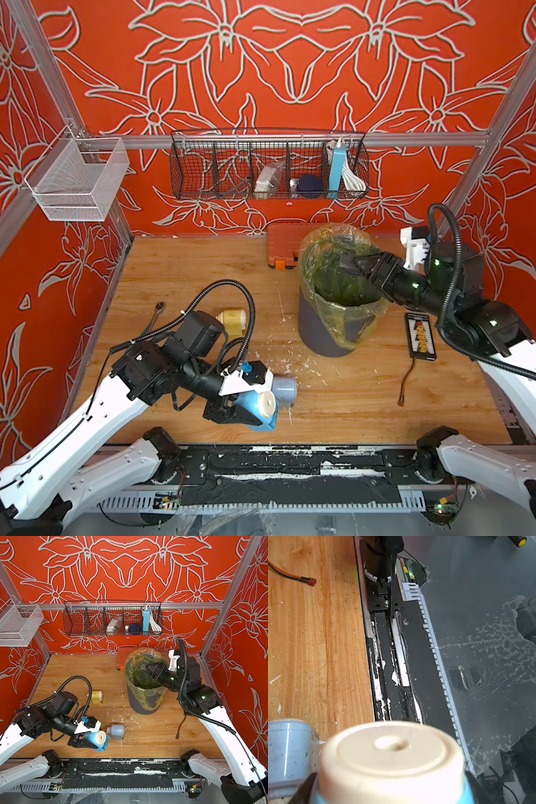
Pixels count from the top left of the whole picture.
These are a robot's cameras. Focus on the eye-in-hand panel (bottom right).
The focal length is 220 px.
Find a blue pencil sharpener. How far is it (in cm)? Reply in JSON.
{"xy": [392, 795], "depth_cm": 5.6}
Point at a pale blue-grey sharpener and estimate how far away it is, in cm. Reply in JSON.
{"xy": [281, 758], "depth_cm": 21.7}
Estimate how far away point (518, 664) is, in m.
0.41
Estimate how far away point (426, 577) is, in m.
0.49
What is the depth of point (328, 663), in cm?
36.5
